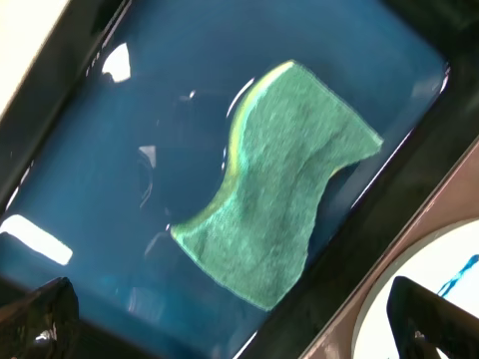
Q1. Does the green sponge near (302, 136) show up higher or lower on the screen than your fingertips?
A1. higher

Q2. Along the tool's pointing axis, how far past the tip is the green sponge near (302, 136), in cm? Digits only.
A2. 8.1

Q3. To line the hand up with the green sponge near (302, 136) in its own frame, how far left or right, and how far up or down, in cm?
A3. right by 3.4, up by 2.2

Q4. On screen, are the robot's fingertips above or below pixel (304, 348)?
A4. above

